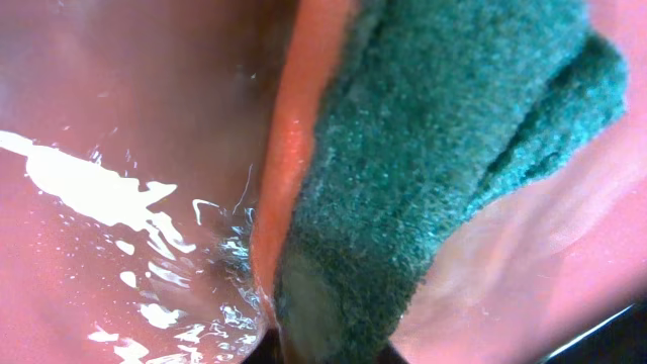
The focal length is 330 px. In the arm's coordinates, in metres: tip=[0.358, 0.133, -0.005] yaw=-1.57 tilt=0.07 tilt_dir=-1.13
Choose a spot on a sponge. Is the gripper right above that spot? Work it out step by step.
Sponge: at (475, 89)
Spot straight below the gripper: (322, 299)
Offset right in the picture ≈ 0.026 m
Offset up in the picture ≈ 0.062 m
Picture right, in the arm's axes = (cos(yaw), sin(yaw)) = (cos(-1.57), sin(-1.57)) = (0.001, -1.000)
Picture up, in the arm's axes = (-sin(yaw), cos(yaw)) = (1.000, 0.001)
Move = offset right × picture right + offset up × picture up = 0.026 × (0.001, -1.000) + 0.062 × (1.000, 0.001) = (0.062, -0.026) m
Goal = tip + move = (0.358, 0.133) + (0.062, -0.026) = (0.420, 0.107) m
Distance to move = √(0.062² + (-0.026)²) = 0.067 m
Lined up (within 0.02 m)? 0.067 ≥ 0.02, so no
